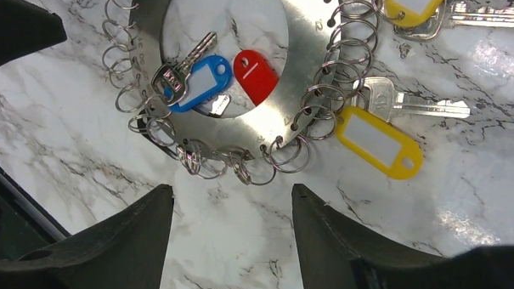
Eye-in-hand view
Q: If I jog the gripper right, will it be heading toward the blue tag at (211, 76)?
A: No
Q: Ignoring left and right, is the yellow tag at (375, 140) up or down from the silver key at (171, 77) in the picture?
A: Down
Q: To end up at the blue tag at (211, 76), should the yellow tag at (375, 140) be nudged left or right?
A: Left
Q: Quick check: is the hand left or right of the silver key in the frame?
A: Right
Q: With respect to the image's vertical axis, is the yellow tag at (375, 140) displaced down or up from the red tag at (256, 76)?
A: Down
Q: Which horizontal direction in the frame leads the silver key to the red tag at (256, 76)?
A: Right
